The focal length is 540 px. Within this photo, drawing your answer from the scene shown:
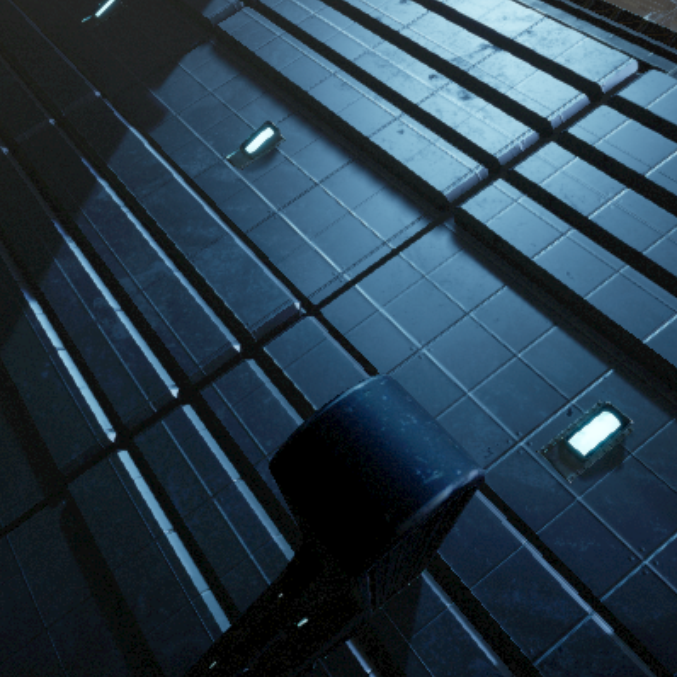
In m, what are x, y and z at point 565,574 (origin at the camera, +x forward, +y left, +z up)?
(5.61, -2.20, -2.36)

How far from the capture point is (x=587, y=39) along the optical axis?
8.88 metres

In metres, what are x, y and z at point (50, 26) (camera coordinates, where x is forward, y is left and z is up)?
(10.94, 5.98, 6.41)

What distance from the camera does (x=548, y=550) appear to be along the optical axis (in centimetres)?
560

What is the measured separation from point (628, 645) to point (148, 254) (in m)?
7.05

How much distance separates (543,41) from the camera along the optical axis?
895 centimetres

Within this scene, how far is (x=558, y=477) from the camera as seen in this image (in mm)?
5895

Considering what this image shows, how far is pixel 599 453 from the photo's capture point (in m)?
5.99

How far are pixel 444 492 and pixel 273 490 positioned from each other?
3.96 m

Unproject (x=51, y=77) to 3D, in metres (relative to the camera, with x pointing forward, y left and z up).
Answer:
(9.72, 5.31, 4.79)

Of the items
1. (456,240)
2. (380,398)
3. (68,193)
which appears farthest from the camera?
(68,193)

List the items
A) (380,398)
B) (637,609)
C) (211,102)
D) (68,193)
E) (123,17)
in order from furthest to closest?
(123,17), (211,102), (68,193), (637,609), (380,398)

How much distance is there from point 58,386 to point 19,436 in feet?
2.69

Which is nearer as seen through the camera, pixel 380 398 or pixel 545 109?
pixel 380 398

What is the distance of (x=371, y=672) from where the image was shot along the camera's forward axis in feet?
16.0

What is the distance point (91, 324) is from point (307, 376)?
3064 millimetres

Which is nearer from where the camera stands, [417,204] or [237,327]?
[237,327]

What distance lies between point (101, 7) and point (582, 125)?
30.8 ft

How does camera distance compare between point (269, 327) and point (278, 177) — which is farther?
point (278, 177)

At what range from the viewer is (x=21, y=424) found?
6498 millimetres

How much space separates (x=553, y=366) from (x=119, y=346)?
523cm

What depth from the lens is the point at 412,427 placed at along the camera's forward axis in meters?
2.24

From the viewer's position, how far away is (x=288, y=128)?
8.81m
